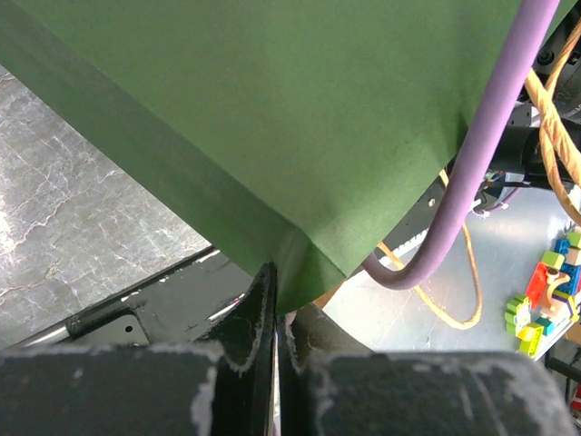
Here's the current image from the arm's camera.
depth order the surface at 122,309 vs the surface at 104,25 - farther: The surface at 122,309
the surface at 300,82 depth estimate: 10.9 cm
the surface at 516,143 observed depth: 50.9 cm
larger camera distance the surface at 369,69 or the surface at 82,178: The surface at 82,178
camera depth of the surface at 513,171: 52.7 cm
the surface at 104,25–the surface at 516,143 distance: 53.0 cm
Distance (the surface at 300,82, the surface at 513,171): 51.2 cm
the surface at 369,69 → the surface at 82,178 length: 25.9 cm
